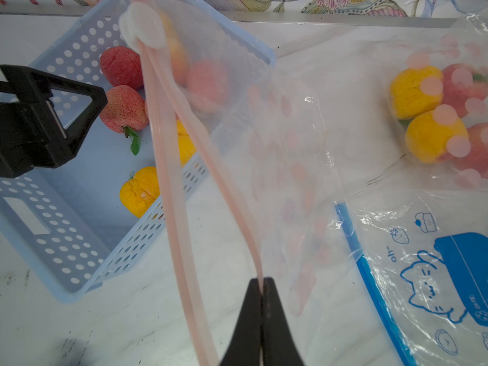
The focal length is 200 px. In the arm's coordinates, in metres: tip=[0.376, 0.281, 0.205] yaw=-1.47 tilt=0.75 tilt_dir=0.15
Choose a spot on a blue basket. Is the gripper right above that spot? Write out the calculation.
Blue basket: pixel (58, 211)
Where the gripper would land: (266, 257)
Gap right in the picture ≈ -0.285 m
Gap up in the picture ≈ 0.052 m
Picture right, in the arm's axes = (cos(yaw), sin(yaw)) = (cos(-1.47), sin(-1.47)) = (0.101, -0.995)
Picture up, in the arm's axes = (-sin(yaw), cos(yaw)) = (0.995, 0.101)
Move = gap right * picture right + gap up * picture up = -0.285 * (0.101, -0.995) + 0.052 * (0.995, 0.101) = (0.023, 0.289) m
Goal = tip + move = (0.376, 0.281) + (0.023, 0.289) = (0.399, 0.570) m
Length of the move = sqrt(0.023^2 + 0.289^2) = 0.290 m
Lined up (within 0.02 m)? 0.290 >= 0.02, so no
